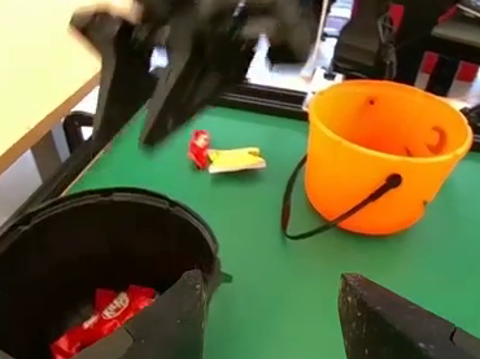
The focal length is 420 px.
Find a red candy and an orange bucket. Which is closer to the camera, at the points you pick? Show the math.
Red candy: at (117, 306), depth ≈ 39.5 cm
Orange bucket: at (391, 138), depth ≈ 56.3 cm
Depths: 39.5 < 56.3
Closer to the camera: red candy
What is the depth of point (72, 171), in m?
0.587
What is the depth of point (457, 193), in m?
0.582
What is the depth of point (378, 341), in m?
0.080
